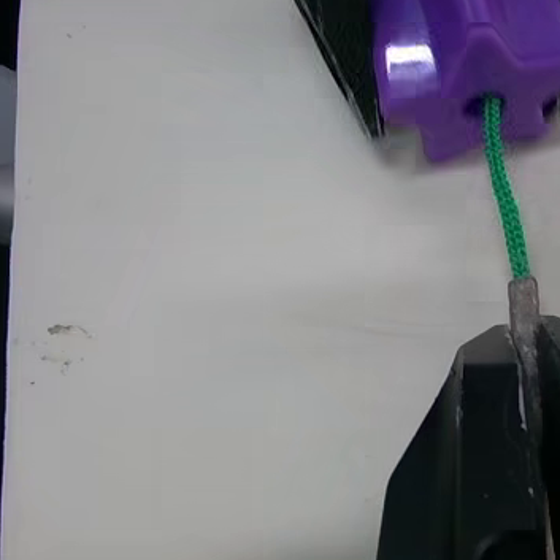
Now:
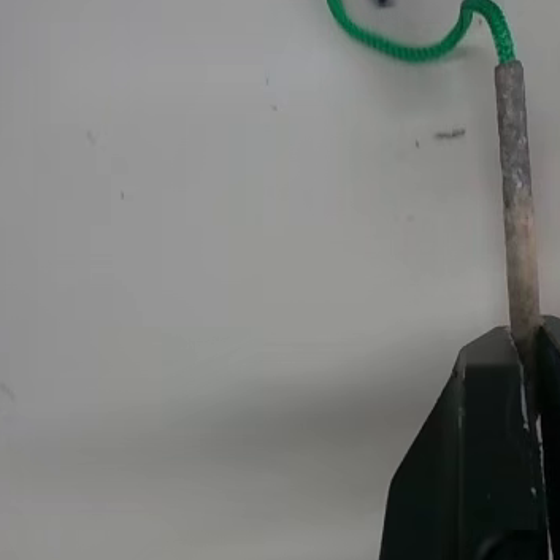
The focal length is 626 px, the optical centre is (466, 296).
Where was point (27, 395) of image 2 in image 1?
[102, 349]
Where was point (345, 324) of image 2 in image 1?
[426, 269]
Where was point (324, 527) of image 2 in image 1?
hidden
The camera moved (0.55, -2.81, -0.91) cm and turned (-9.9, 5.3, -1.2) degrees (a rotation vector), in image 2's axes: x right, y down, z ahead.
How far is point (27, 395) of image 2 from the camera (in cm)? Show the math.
Same point in image 1: (102, 349)
Lens distortion: too large to triangulate
Depth by eye ≈ 11.0 cm
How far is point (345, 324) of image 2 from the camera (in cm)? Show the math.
Same point in image 1: (426, 269)
Lens distortion: small
With the camera's turn undone = (426, 269) rotated by (9.9, -5.3, 1.2) degrees = (367, 156)
Disparity in y = 156 - 324 = -168 px
Pixels from centre = 156 - 296 = -140 px
Depth = (focal length × move down - pixels from centre × move ahead) / disparity = (626 × (-2.81) - (-140) × (-0.91)) / (-168) = (-1759.06 - 127.4) / (-168) = -1886.46 / (-168) = 11.2 cm
